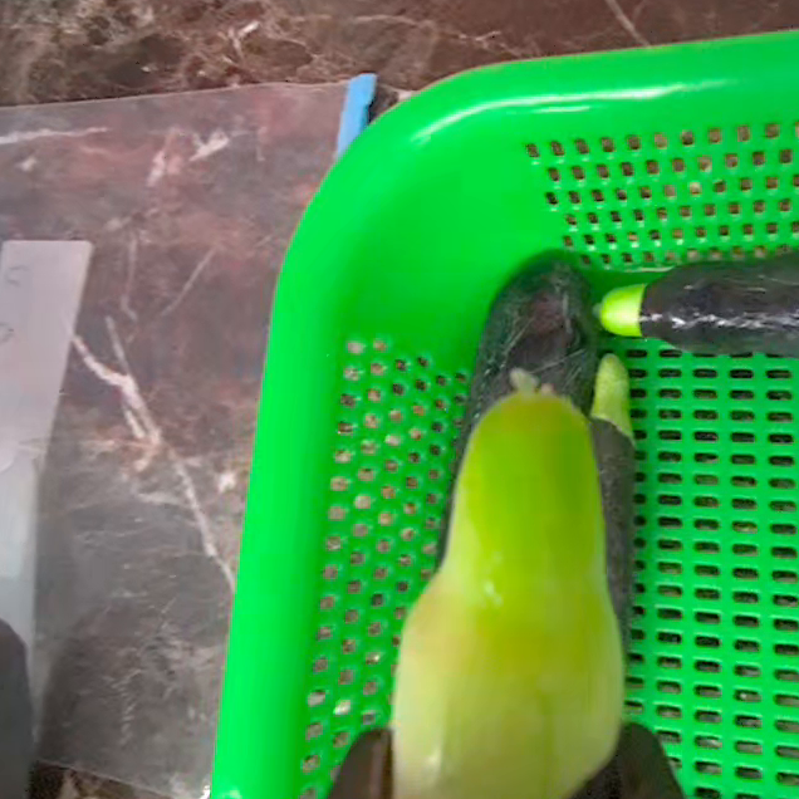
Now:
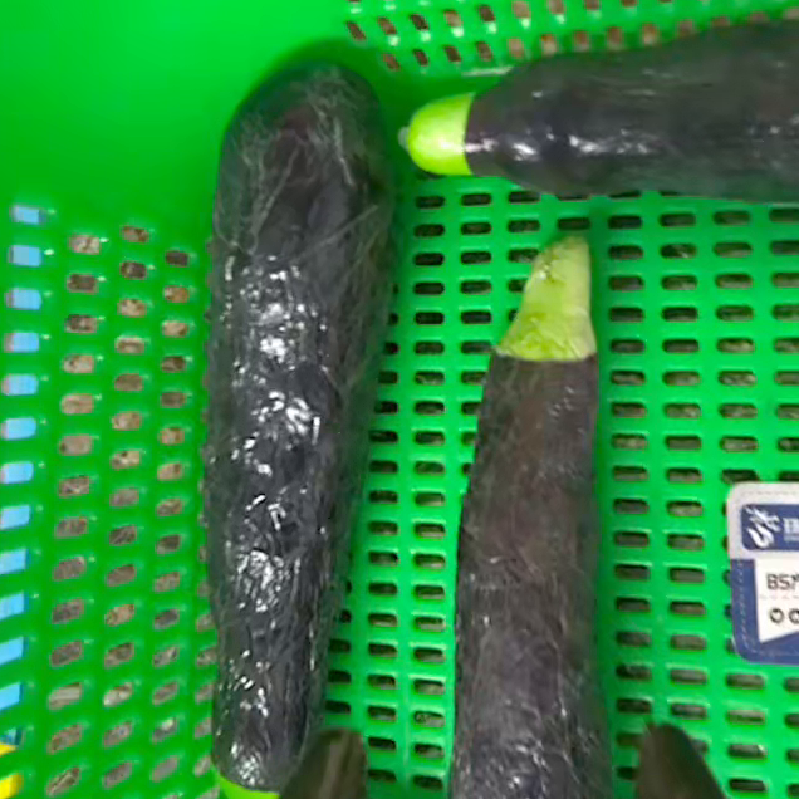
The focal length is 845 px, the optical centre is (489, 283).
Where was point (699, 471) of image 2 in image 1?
[795, 550]
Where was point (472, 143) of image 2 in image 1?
[645, 316]
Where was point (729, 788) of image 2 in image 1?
out of view
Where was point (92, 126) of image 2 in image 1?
[416, 293]
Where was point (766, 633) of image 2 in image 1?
out of view
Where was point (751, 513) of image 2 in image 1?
out of view
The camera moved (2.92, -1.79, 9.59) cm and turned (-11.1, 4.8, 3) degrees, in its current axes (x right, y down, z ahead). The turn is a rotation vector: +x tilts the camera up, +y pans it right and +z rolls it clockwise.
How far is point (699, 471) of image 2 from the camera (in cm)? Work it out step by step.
Same point in image 1: (795, 550)
Lens distortion: small, but non-square pixels can throw off triangulation
Estimated depth ≈ 18.5 cm
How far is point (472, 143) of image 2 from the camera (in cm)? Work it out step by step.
Same point in image 1: (645, 316)
Lens distortion: small, but non-square pixels can throw off triangulation
Estimated depth ≈ 17.2 cm
